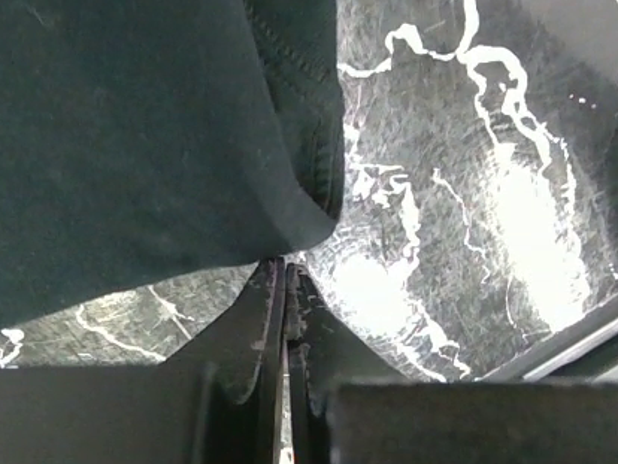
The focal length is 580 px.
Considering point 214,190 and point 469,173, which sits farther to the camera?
point 469,173

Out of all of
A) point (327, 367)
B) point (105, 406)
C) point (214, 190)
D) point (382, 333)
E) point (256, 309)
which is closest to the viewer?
point (105, 406)

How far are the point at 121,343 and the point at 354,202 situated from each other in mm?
91

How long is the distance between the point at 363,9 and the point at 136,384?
0.152 m

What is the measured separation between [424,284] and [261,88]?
10.9 cm

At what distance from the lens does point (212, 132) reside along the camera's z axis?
0.154 meters

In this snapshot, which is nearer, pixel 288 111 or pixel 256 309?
pixel 256 309

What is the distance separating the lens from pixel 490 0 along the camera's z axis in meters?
0.176

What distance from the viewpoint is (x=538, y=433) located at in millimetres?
33

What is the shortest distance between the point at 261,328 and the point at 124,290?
9.6 centimetres

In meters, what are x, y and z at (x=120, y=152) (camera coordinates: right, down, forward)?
(-0.051, -0.021, 0.155)

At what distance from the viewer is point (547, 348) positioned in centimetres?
26.8

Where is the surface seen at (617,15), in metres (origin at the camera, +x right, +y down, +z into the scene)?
(0.103, -0.073, 0.193)

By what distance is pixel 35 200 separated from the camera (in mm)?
157

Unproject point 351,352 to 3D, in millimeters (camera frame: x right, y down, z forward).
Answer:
(6, 18, 90)

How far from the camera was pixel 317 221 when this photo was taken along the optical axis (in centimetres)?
17.3

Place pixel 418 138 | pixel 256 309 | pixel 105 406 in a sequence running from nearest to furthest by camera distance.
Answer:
pixel 105 406
pixel 256 309
pixel 418 138

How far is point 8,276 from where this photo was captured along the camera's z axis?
0.544 ft

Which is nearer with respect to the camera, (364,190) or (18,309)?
(18,309)

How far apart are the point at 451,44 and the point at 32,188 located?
131 mm

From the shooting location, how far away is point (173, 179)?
0.526ft

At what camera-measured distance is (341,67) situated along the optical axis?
0.563ft

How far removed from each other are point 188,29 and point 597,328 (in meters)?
0.231
